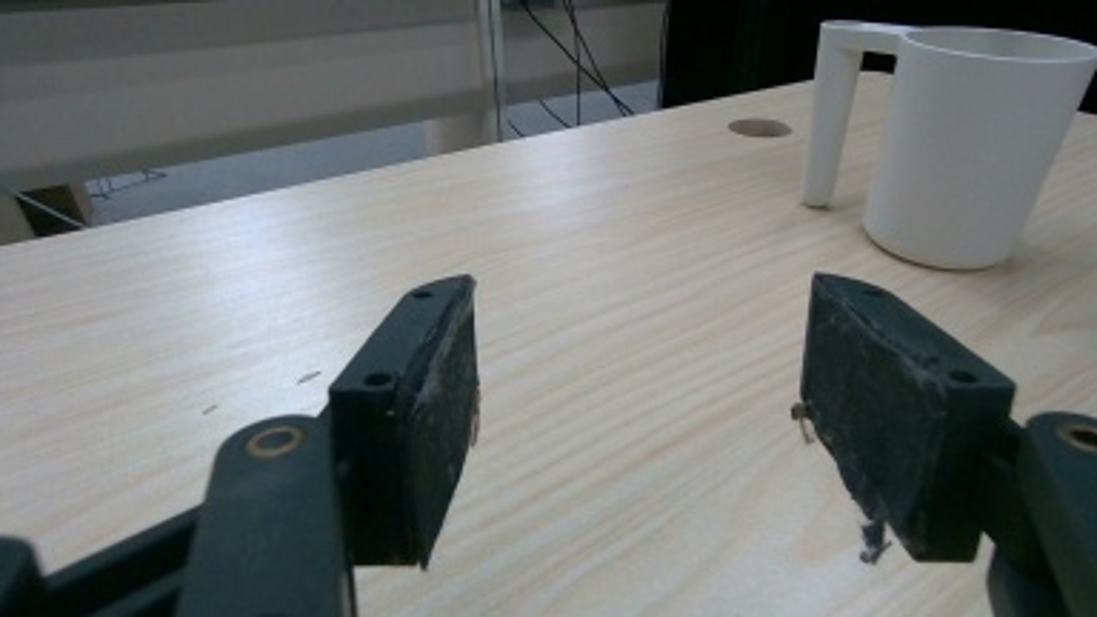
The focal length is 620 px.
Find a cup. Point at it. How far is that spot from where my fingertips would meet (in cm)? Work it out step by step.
Where the fingertips would meet: at (646, 315), depth ~ 11.4 cm
Cup: at (972, 147), depth ~ 25.8 cm
Ahead = object depth - fingertip depth = 25.8 - 11.4 = 14.4 cm
Right of the fingertips ~ 14.9 cm
Down from the fingertips ~ -6.1 cm
Total distance = sqrt(ahead**2 + right**2 + down**2) = sqrt(14.4**2 + 14.9**2 + (-6.1)**2) = 21.6 cm
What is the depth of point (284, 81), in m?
1.324
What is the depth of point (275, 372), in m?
0.231
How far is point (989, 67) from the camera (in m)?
0.241
